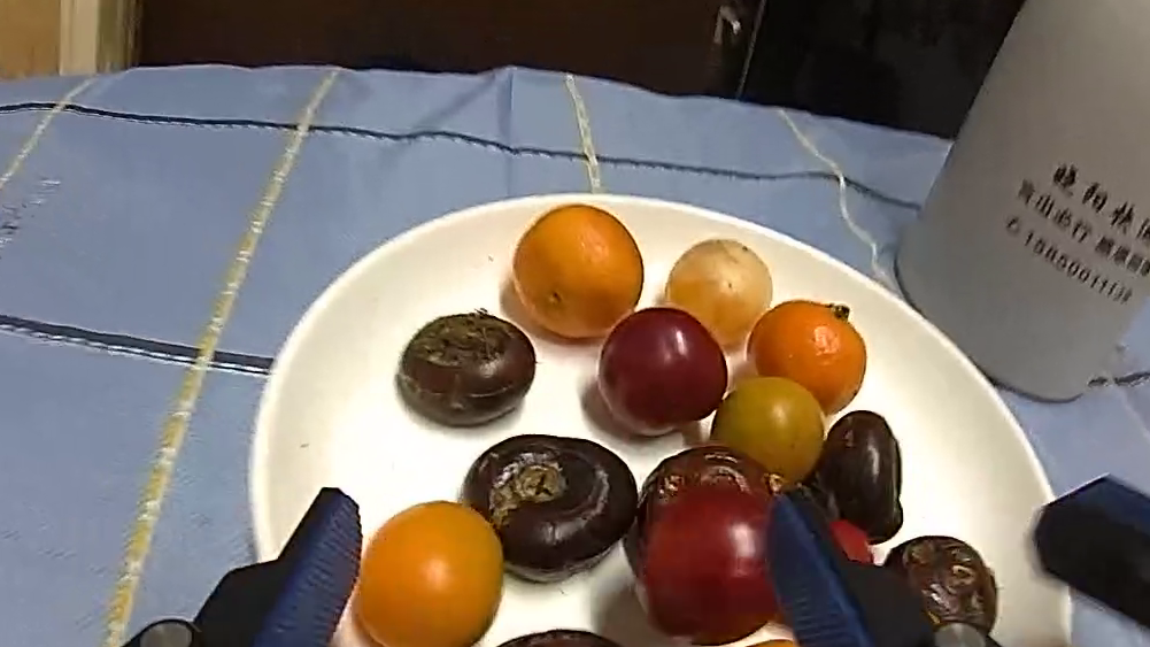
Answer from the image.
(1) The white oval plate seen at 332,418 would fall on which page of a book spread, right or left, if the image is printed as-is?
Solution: left
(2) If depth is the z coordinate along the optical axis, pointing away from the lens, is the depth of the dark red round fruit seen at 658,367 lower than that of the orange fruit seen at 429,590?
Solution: no
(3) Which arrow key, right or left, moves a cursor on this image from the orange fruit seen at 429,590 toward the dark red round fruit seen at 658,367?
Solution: right
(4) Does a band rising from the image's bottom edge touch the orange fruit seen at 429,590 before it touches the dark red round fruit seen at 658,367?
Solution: yes
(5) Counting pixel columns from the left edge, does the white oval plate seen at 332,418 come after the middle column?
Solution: no
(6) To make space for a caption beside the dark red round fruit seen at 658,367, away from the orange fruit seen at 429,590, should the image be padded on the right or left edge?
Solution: right
